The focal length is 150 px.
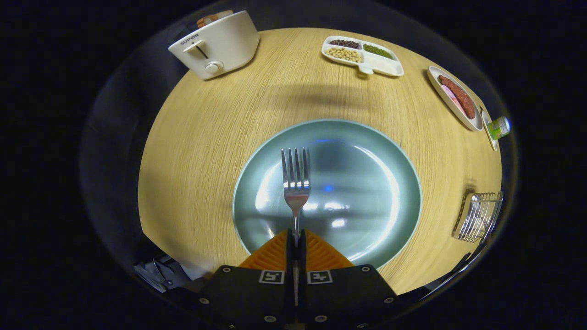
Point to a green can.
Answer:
(499,127)

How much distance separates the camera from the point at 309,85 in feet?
0.667

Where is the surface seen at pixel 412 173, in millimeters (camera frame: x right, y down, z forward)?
(127, 3, 131)

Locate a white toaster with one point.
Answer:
(215, 43)

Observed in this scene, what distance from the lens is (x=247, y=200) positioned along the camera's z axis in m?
0.163

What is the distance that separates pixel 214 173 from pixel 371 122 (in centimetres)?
24.1

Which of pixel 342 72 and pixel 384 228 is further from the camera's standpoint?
pixel 342 72

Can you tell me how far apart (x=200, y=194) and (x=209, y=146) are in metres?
0.089

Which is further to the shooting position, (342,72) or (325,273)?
(342,72)

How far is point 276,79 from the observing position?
21.5 centimetres

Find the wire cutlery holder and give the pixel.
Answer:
(479,216)

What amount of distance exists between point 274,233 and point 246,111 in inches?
8.15

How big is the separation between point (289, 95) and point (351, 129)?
122 millimetres

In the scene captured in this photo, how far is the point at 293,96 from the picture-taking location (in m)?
0.204

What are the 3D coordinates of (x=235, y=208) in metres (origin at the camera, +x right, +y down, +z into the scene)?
(-0.069, 0.047, 0.152)

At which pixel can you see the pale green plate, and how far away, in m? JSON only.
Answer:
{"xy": [367, 151], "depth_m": 0.160}

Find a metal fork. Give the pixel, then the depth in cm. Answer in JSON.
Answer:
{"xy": [296, 176], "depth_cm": 16.3}

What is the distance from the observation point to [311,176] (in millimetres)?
170

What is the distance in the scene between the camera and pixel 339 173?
168 millimetres

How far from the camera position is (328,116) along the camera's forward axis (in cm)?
19.2

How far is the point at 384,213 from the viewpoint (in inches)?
6.03

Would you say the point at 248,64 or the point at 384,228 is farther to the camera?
the point at 248,64
